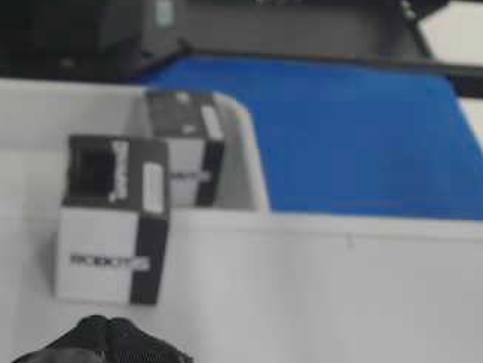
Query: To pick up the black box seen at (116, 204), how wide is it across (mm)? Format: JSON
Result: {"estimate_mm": 46}
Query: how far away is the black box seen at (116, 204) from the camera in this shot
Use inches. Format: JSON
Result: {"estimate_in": 16.1}
